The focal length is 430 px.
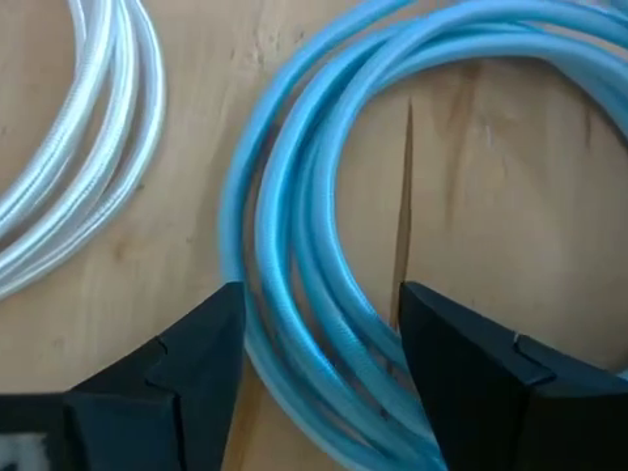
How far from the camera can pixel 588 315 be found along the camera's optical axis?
0.394 feet

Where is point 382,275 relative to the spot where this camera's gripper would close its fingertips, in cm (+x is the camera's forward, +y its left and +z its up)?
(1.0, -1.4, 0.7)

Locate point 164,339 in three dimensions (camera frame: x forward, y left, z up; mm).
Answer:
(73, 26, -18)

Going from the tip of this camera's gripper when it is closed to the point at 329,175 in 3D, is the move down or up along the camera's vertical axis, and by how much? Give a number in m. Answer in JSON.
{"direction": "up", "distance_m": 0.034}

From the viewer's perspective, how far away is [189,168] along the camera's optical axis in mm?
126

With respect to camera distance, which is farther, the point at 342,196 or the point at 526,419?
the point at 342,196

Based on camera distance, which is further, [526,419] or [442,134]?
[442,134]

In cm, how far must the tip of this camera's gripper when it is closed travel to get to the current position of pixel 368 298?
1.3

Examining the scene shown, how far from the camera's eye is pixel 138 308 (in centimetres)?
11.4

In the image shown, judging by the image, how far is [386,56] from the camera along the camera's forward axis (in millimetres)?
120

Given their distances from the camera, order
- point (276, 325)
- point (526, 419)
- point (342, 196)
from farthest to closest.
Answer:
point (342, 196)
point (276, 325)
point (526, 419)

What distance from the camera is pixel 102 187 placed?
0.387 ft

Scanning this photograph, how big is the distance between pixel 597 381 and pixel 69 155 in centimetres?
12.6

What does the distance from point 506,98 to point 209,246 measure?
0.103m

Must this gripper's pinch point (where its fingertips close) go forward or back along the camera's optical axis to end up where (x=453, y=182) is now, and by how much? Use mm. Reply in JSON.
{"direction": "forward", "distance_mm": 19}

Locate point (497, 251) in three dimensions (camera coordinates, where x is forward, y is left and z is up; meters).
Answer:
(0.124, -0.052, -0.005)

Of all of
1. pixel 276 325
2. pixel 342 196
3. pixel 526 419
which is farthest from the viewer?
pixel 342 196

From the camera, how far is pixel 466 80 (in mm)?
138

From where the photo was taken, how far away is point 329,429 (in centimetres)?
10.3

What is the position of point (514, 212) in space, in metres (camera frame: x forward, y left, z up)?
(0.127, -0.058, 0.007)

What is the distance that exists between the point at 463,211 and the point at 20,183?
0.398 feet

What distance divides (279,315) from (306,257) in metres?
0.017

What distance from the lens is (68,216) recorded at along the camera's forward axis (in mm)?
111

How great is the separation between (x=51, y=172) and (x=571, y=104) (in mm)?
154

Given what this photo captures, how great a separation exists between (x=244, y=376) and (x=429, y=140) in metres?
0.087

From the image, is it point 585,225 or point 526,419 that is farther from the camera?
point 585,225

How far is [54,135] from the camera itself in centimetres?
10.8
